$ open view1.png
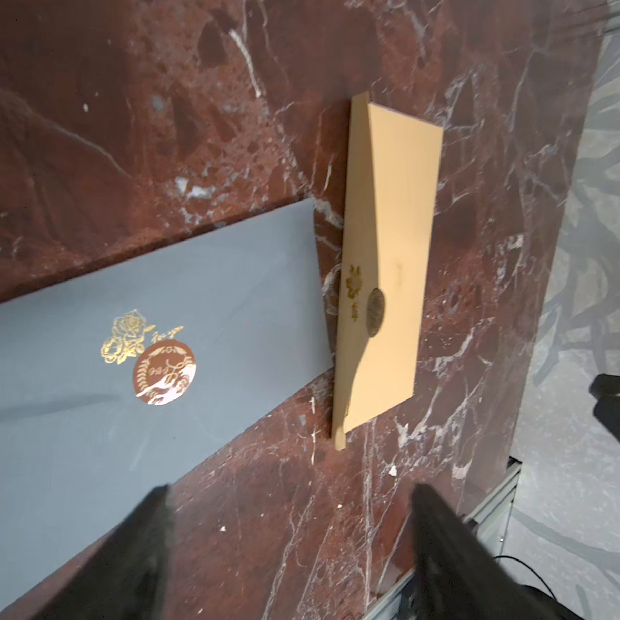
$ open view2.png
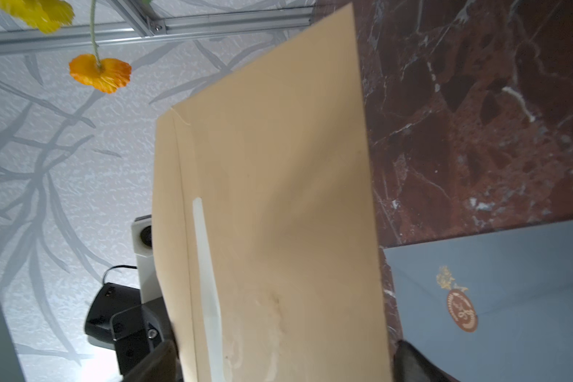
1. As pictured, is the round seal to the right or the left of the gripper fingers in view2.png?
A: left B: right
B
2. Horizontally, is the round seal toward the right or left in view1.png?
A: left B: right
A
